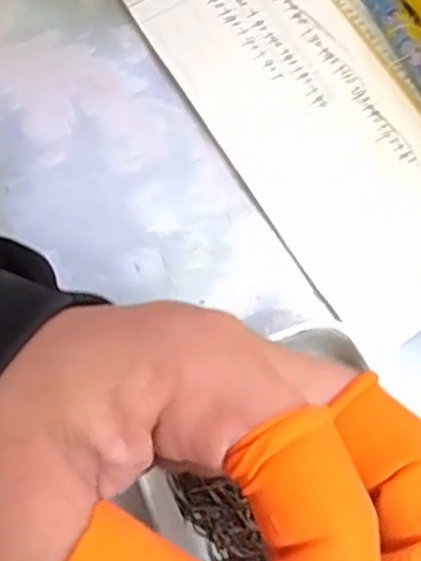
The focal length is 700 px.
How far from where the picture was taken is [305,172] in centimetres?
26.4

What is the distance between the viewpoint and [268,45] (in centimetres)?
27.6

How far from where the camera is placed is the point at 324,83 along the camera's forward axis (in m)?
0.274

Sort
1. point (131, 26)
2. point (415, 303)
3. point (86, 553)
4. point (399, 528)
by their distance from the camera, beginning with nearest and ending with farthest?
1. point (86, 553)
2. point (399, 528)
3. point (415, 303)
4. point (131, 26)

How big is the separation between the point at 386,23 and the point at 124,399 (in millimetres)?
215

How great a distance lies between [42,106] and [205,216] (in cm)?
7.8

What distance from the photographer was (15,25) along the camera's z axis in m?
0.280

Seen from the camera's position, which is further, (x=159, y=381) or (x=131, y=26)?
(x=131, y=26)

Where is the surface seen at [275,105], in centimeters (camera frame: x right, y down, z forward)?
(2.5, -6.9, 27.1)

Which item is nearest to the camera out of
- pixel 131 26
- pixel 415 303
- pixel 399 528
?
pixel 399 528

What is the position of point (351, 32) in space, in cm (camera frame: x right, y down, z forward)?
(5.7, -10.1, 28.0)

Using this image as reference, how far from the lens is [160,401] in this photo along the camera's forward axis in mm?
118

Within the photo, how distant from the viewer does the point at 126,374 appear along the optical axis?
11.7 centimetres

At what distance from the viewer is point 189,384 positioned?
0.117m

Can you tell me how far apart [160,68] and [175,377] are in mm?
190

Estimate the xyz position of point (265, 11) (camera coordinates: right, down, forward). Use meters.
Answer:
(0.022, -0.110, 0.279)

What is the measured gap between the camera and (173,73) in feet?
0.903

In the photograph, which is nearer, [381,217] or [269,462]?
[269,462]

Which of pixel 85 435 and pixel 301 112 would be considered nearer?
pixel 85 435

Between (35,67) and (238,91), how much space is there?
0.082 metres

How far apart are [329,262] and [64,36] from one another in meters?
0.140

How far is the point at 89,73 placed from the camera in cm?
27.6
